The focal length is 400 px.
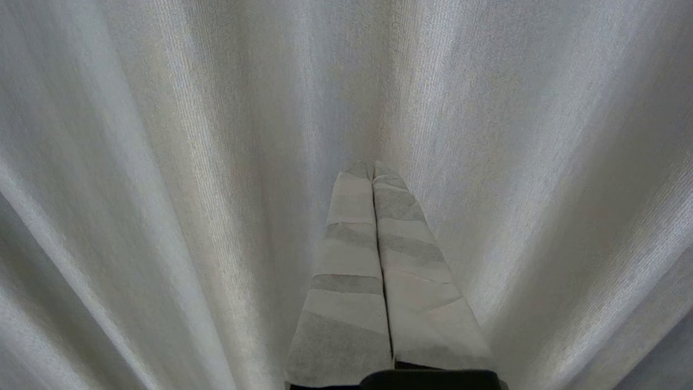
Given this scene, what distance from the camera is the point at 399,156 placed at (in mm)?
259

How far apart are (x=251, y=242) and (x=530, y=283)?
0.745 feet

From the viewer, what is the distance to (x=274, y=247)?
319 mm

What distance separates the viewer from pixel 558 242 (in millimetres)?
293

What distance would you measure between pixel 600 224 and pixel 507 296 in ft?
0.317

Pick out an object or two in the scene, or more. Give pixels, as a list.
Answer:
- curtain folds [189, 157]

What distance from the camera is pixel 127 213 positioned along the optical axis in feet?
1.000

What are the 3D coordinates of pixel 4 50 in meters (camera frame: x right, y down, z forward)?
(-0.203, -0.086, 0.228)

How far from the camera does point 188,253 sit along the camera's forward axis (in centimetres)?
32.6

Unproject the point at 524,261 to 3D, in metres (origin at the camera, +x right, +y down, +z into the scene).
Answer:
(0.138, 0.052, 0.310)

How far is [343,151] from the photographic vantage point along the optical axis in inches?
10.23

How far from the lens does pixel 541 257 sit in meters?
0.304

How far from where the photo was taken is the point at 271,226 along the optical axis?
0.304 metres
